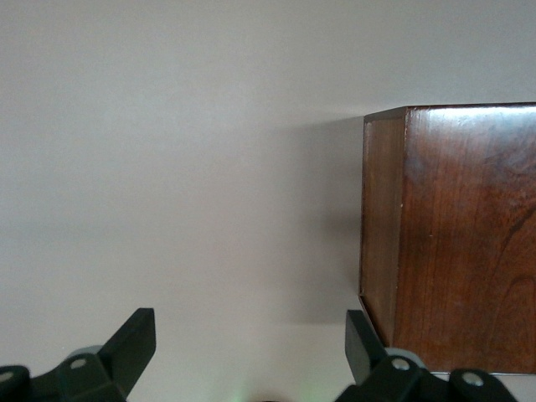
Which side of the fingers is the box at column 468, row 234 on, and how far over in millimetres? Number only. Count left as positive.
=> -249
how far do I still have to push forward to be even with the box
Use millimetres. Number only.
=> 227
